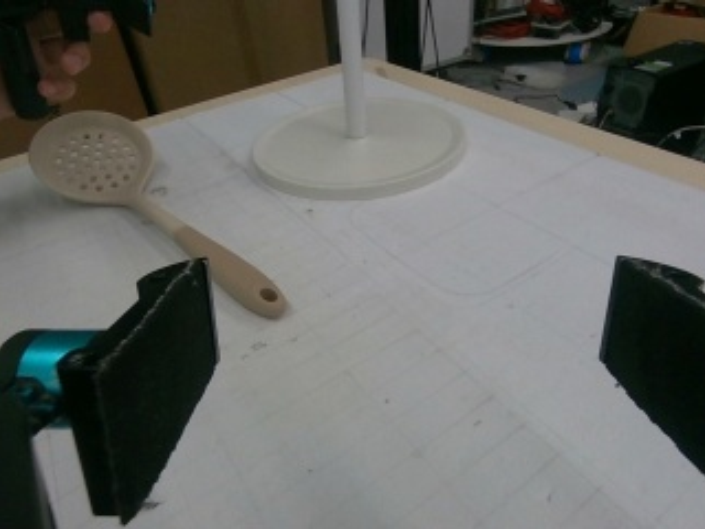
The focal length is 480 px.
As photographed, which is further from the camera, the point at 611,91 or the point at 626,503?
the point at 611,91

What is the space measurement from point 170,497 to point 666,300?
0.689 ft

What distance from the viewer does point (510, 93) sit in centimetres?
218.0

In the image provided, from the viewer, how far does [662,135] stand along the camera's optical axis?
1475 millimetres

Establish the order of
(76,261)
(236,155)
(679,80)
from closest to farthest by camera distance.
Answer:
(76,261), (236,155), (679,80)

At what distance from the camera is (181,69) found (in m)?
1.460

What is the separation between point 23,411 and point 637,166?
46.1 centimetres

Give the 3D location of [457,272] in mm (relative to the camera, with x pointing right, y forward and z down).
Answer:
(68, 312, 5)

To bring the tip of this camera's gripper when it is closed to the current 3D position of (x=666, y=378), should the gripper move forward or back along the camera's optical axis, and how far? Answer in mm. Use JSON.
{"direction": "back", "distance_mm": 35}

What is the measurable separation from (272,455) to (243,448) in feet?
0.049

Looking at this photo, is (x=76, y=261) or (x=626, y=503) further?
(x=76, y=261)

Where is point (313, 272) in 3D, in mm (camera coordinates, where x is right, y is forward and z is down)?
(-26, 327, 5)

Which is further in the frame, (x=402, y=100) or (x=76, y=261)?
(x=402, y=100)

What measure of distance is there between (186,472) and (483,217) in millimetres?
259

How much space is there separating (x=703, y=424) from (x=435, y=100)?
537mm

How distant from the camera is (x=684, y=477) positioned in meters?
0.194

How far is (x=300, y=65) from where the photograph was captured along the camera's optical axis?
1.652 meters

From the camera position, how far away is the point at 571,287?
28.9cm

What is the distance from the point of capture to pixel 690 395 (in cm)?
7.3

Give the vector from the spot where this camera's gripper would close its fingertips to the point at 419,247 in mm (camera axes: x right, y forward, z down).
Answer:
(37, 224, -18)

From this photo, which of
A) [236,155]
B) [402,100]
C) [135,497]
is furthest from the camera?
[402,100]

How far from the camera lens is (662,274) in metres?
0.078

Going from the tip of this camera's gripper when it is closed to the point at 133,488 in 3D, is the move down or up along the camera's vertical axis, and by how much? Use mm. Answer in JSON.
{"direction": "down", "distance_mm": 26}

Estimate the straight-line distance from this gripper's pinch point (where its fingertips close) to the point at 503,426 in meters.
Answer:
0.141

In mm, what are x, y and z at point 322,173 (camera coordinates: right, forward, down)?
(-26, 418, -80)

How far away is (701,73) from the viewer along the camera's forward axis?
141.2 centimetres

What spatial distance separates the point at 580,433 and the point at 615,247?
151 mm
